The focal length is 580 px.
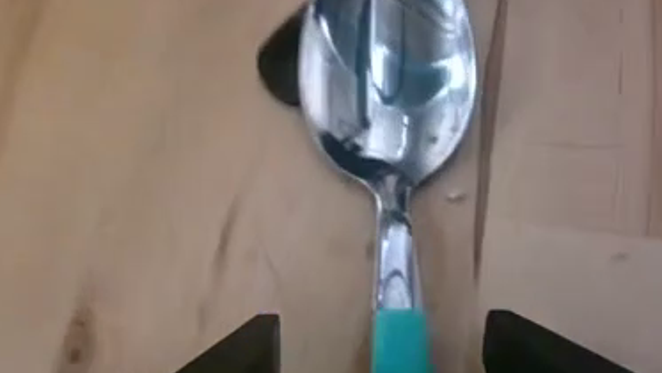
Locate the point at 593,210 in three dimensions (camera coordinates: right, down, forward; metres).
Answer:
(0.056, 0.005, 0.121)

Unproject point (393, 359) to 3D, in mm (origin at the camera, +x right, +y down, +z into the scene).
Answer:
(11, 32, 103)

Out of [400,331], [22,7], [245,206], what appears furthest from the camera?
[22,7]

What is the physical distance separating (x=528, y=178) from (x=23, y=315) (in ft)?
0.380

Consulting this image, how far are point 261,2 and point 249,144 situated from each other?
3.9cm

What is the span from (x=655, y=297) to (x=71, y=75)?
144 mm

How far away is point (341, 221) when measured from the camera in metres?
0.126

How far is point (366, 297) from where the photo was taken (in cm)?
12.0

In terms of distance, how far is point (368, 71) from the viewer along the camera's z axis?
122 mm

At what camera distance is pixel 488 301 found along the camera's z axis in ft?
0.383

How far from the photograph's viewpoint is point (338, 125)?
0.404ft

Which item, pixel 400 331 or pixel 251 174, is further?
pixel 251 174

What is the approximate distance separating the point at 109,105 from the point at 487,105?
9.1 cm

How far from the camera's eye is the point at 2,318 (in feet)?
0.416

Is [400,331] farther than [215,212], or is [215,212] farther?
[215,212]

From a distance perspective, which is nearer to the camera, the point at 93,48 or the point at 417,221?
the point at 417,221

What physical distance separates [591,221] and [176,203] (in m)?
0.091

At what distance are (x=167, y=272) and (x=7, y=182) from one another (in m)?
0.048

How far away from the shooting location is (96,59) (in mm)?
148

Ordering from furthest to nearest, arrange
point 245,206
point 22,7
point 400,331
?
point 22,7
point 245,206
point 400,331

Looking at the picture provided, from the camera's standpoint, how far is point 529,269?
0.118m

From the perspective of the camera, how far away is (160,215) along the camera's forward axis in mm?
131

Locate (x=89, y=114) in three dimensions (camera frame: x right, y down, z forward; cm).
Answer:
(-5.9, -1.7, 14.3)
